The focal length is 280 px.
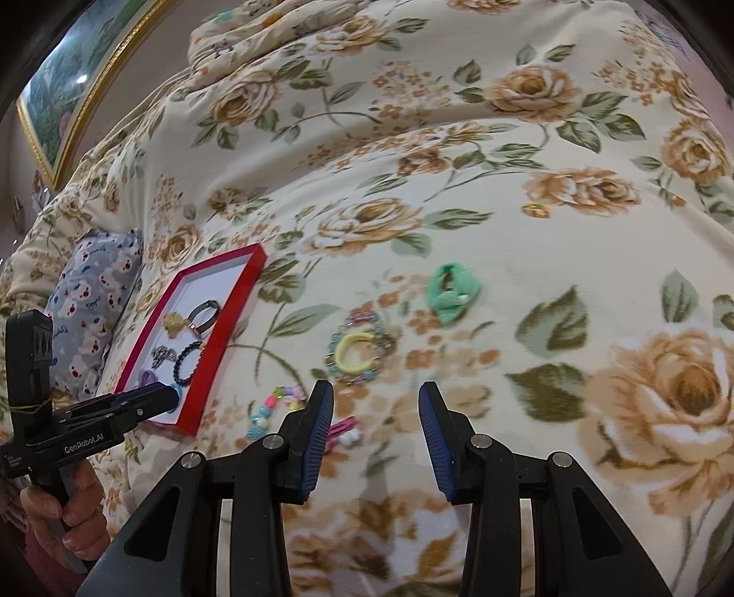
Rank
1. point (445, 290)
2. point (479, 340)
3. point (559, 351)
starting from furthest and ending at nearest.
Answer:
1. point (445, 290)
2. point (479, 340)
3. point (559, 351)

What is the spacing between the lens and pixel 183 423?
0.718 ft

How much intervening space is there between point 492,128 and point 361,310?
1.311 ft

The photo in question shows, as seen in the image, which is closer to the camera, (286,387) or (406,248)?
(286,387)

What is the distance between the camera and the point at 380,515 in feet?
0.417

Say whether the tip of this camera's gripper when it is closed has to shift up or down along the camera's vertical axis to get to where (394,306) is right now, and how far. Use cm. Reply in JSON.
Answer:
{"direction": "up", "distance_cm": 4.4}

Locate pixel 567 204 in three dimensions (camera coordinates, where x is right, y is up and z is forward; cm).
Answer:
(20.8, 11.8, 23.2)

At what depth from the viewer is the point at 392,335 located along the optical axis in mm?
221

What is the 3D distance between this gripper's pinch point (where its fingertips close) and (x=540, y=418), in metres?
0.097

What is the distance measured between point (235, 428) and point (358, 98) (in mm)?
556

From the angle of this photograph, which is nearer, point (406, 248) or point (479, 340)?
point (479, 340)

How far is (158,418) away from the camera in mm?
263

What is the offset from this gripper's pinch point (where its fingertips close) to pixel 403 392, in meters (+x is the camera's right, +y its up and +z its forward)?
(0.020, -0.015, 0.055)

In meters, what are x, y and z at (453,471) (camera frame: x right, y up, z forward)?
(0.023, -0.044, 0.068)

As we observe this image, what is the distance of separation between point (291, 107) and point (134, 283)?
0.694m

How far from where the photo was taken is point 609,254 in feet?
0.577

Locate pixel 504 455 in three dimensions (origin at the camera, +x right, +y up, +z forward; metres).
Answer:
(0.038, -0.041, 0.068)

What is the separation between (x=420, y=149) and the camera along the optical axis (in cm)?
41.3

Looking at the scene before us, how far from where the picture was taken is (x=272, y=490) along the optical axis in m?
0.059

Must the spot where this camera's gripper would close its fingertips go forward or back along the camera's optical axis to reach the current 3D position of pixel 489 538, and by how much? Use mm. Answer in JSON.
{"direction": "back", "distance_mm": 87}

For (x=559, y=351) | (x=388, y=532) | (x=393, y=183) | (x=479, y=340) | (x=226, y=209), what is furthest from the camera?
(x=226, y=209)

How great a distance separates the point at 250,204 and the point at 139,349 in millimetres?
384

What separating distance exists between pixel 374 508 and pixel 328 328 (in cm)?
16.1

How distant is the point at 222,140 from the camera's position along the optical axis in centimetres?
47.5

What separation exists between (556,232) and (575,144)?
0.837 feet

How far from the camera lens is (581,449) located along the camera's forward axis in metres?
0.108

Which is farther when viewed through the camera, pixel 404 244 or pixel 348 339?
pixel 404 244
